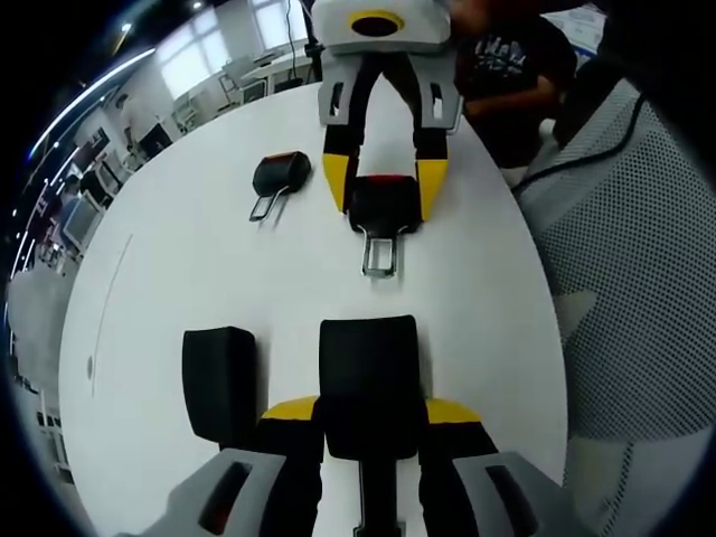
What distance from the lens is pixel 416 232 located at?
0.17m

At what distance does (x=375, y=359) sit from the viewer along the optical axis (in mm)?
102

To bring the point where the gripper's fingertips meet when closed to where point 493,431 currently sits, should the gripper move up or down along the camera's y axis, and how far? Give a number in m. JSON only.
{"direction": "down", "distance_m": 0.027}

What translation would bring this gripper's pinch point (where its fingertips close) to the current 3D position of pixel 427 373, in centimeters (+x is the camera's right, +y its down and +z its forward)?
(3.1, -0.8, 0.9)

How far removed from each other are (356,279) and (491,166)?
0.18 metres

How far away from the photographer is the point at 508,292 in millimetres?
138

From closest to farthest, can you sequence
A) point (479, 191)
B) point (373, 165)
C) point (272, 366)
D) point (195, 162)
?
point (272, 366) → point (479, 191) → point (373, 165) → point (195, 162)

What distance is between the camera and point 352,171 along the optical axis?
16.2 centimetres

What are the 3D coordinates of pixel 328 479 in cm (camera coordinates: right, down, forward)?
(-2.3, 11.4, 10.2)

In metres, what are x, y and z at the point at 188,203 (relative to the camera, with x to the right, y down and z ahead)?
(-0.232, -0.105, 0.228)

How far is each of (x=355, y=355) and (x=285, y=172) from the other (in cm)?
17.0

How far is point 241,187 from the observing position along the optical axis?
0.22 meters

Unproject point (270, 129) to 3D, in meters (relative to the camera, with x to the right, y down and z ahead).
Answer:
(-0.147, -0.234, 0.278)

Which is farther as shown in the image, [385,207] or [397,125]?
[397,125]

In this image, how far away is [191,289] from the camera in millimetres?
168

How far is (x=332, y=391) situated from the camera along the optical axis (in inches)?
3.88

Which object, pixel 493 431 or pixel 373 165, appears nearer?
pixel 493 431

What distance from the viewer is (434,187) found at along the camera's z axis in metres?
0.15

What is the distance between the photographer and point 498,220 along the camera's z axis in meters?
0.16

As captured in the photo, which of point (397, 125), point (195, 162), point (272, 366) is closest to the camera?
point (272, 366)

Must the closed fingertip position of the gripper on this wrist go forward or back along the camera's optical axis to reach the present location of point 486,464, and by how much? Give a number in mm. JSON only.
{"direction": "back", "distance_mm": 69}

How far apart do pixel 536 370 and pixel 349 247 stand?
0.501ft

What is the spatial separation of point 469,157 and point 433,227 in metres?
0.11

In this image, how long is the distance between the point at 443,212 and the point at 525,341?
112mm

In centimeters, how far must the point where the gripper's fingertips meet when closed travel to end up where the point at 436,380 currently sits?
3.6

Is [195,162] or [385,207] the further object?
[195,162]

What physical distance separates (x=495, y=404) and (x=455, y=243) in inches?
4.35
